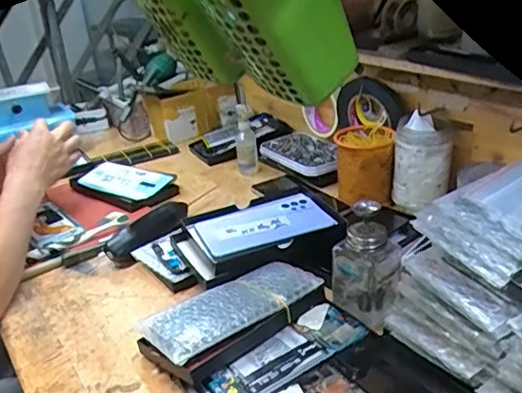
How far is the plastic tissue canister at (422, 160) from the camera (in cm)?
70.4
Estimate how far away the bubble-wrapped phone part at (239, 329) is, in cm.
52.9
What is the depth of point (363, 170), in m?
0.725
